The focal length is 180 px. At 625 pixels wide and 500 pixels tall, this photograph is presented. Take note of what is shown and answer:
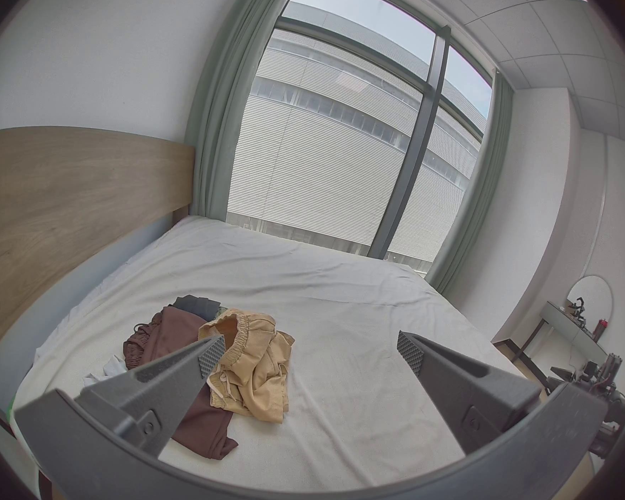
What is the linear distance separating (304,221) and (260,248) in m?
0.546

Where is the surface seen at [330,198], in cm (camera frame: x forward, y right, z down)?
(147.1, 14.9, -41.7)

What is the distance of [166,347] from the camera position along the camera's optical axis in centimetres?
30.3

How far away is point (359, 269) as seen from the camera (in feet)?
4.146

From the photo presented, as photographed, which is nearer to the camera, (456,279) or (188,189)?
(188,189)

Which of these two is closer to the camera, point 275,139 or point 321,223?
point 275,139

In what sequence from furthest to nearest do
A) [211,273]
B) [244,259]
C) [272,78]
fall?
[272,78], [244,259], [211,273]

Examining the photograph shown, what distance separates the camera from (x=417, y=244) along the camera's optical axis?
1.714 metres

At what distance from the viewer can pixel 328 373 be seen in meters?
0.476

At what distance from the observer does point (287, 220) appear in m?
1.459

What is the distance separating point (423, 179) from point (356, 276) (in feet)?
3.701

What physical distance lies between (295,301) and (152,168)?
879 mm

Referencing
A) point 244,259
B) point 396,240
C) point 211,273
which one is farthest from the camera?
point 396,240

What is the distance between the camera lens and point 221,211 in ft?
4.010

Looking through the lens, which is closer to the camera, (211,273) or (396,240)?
(211,273)

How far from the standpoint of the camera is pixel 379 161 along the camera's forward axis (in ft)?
4.678

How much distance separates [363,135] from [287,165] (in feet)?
2.186

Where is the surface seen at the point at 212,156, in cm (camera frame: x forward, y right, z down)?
(102.5, -65.1, -61.0)

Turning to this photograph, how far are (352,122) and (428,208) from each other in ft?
3.461

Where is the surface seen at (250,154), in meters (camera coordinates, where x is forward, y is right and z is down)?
(1.207, -0.447, -0.696)

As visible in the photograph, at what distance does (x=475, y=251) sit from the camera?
1.654 m

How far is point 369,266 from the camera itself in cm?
138.5

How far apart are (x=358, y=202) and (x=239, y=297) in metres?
1.261
